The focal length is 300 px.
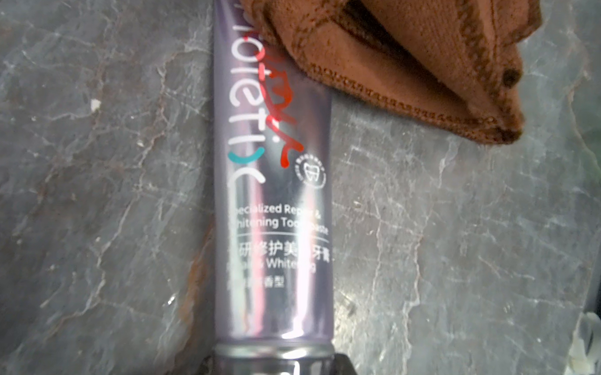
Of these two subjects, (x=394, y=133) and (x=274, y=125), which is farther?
(x=394, y=133)

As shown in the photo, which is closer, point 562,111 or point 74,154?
point 74,154

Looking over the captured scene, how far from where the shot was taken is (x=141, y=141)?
10.6cm

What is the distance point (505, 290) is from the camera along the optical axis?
5.57 inches

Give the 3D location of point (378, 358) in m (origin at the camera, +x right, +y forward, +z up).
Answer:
(0.029, 0.113, -0.061)

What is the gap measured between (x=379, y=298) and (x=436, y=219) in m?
0.045

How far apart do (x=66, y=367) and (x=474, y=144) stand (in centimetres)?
19.0

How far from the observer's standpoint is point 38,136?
0.095m

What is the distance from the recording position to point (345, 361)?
8.5cm

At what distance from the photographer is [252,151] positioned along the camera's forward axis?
0.313 ft

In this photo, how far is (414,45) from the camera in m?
0.122

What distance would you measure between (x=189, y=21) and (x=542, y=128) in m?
0.191

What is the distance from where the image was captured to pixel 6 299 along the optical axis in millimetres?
79

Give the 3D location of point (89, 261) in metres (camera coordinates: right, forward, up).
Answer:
(-0.069, 0.090, -0.023)

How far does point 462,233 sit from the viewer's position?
0.468ft

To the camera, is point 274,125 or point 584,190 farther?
point 584,190

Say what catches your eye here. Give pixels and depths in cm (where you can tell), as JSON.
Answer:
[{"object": "purple toothpaste tube", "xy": [272, 211], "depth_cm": 8.9}, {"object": "brown cloth", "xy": [386, 31]}]

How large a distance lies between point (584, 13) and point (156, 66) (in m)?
0.277
